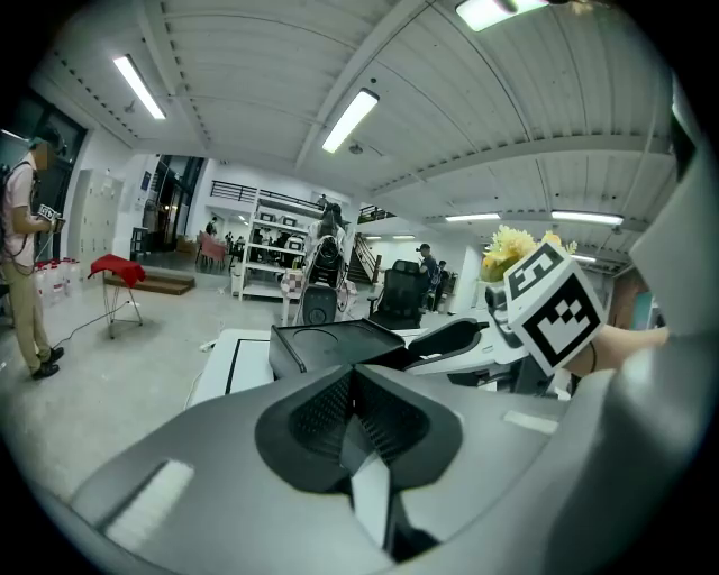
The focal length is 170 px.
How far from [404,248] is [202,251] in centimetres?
535.6

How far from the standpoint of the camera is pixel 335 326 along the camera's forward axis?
14.83 inches

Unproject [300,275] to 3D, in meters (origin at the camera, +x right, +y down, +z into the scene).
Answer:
(-0.611, -0.100, 1.839)

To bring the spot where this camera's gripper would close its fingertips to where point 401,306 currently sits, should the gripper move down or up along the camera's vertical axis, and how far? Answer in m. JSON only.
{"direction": "down", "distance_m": 0.218}

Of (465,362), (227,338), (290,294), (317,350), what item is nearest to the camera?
(465,362)

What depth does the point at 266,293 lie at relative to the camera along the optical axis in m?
2.867

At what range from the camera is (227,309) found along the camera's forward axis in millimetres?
2188

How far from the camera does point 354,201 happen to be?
12.610 ft

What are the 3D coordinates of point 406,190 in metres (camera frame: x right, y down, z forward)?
(1.144, -2.123, 3.430)

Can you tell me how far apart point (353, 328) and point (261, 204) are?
3.448 m

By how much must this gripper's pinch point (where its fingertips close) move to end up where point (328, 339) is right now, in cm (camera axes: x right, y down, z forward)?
(-5.8, 5.1, 19.9)

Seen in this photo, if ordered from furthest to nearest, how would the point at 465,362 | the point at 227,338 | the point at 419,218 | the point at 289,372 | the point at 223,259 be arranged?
the point at 419,218, the point at 223,259, the point at 227,338, the point at 289,372, the point at 465,362

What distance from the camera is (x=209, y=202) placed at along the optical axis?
9.729ft

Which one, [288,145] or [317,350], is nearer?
[317,350]

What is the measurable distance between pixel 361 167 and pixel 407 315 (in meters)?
2.897

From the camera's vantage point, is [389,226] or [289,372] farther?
[389,226]

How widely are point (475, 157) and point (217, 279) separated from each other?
16.740ft

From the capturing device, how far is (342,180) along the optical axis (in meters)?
3.616

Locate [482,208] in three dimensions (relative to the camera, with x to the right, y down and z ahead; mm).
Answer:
(2927, -1759, 3158)

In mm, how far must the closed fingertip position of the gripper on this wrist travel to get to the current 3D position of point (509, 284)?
142

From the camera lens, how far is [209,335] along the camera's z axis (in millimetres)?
1469

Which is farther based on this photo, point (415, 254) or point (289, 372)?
point (415, 254)

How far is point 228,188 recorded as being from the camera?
10.138ft

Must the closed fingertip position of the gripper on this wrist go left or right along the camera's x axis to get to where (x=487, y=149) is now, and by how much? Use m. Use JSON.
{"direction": "right", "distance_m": 1.754}

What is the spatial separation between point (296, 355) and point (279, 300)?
3.271 meters

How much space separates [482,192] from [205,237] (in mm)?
5951

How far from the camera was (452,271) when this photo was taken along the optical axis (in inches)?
179.76
